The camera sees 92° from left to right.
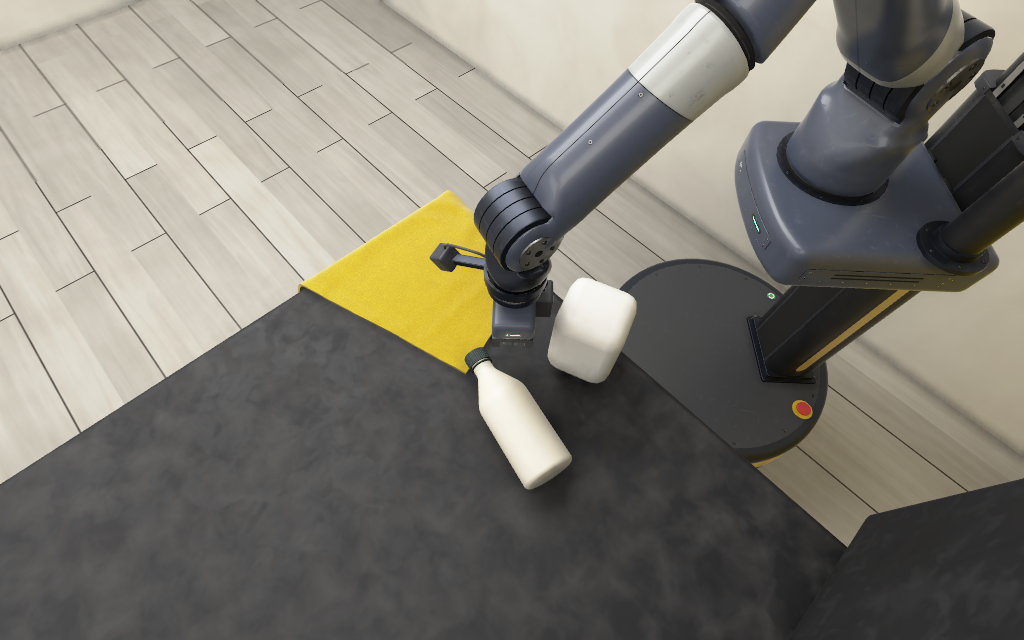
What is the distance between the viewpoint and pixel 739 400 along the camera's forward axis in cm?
121.5

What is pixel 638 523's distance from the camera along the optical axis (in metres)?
0.610

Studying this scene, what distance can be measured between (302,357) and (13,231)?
175.9cm

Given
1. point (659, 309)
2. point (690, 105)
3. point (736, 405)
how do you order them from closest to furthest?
point (690, 105)
point (736, 405)
point (659, 309)

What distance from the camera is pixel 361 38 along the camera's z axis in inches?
91.30

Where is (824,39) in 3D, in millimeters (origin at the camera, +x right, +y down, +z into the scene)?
(742, -666, 1185)

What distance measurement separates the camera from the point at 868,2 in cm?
44.3

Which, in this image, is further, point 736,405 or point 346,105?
point 346,105

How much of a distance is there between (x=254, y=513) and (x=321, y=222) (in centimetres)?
135.5

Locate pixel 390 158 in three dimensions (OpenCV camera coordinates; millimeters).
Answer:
(-472, -627, 1939)

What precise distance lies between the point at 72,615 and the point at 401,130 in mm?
1835

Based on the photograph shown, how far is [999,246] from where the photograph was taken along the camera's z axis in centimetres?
117.3

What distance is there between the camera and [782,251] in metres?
0.700

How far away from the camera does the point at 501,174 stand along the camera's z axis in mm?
1918

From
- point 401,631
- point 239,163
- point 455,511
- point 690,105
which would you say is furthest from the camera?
point 239,163

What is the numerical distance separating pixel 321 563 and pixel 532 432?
0.286 m

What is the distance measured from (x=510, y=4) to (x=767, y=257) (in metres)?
1.606

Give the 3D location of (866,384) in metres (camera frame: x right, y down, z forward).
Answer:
(1.088, 0.198, 1.531)

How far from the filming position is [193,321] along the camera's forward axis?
1.555 meters

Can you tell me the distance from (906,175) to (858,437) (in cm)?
98.0

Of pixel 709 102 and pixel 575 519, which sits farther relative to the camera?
pixel 575 519

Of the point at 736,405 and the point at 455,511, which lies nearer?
the point at 455,511

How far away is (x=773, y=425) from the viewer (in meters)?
1.187
